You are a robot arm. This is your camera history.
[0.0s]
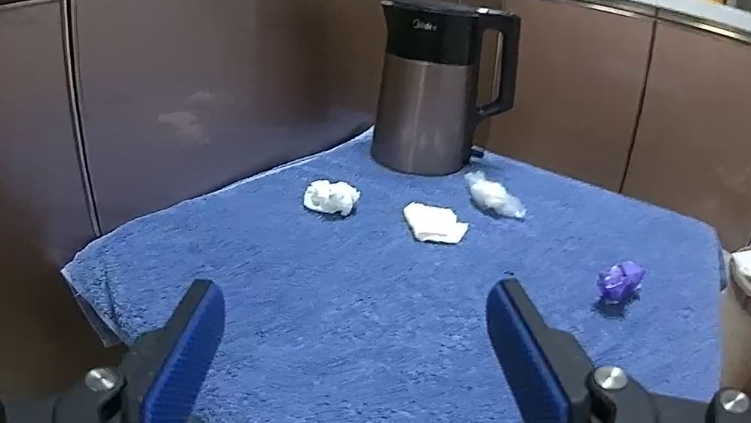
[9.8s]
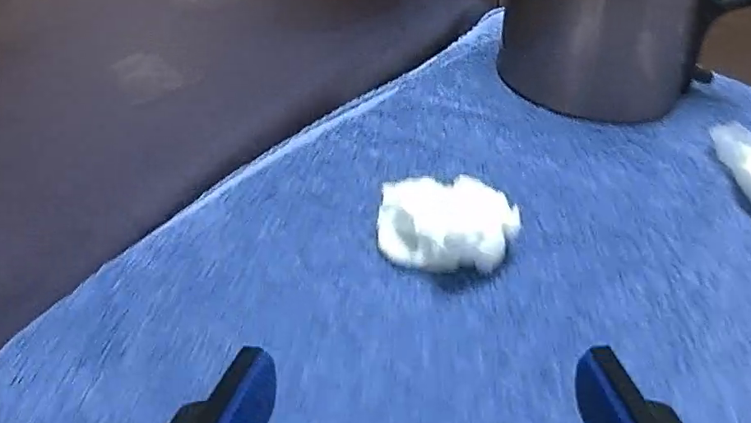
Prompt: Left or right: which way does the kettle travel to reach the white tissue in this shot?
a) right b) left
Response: b) left

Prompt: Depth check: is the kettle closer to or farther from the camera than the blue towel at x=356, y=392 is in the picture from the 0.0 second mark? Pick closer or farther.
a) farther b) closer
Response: a) farther

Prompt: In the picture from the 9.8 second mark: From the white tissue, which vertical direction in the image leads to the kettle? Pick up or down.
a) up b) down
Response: a) up

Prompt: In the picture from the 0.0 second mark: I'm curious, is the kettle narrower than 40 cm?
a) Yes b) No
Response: a) Yes

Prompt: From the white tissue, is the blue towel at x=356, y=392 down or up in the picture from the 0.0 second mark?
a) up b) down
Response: b) down

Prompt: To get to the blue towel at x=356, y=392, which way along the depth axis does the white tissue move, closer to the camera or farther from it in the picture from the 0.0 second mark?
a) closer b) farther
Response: a) closer

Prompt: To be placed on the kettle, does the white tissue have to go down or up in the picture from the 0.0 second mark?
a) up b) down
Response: a) up

